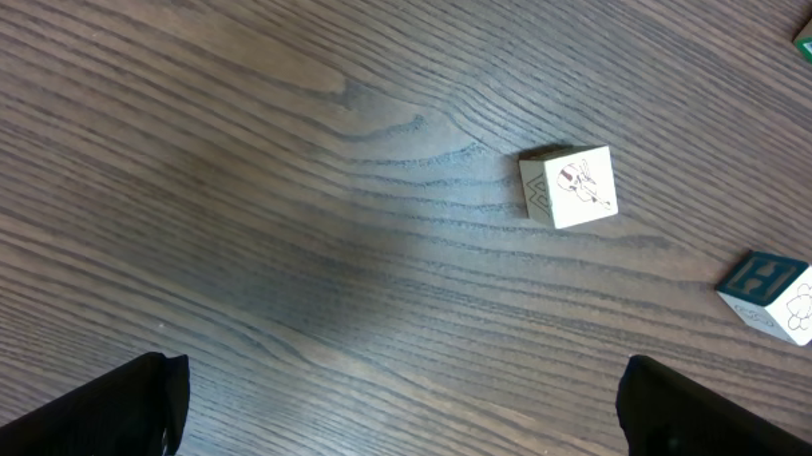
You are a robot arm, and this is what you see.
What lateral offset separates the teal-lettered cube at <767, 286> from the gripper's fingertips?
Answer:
0.191 meters right
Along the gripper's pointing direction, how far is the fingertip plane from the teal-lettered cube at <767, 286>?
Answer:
about 0.110 meters
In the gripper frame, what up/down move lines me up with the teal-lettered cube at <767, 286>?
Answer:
0.050 meters down
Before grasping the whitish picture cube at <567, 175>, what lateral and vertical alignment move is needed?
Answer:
0.079 meters right, 0.009 meters up
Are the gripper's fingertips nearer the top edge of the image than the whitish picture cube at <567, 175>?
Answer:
no
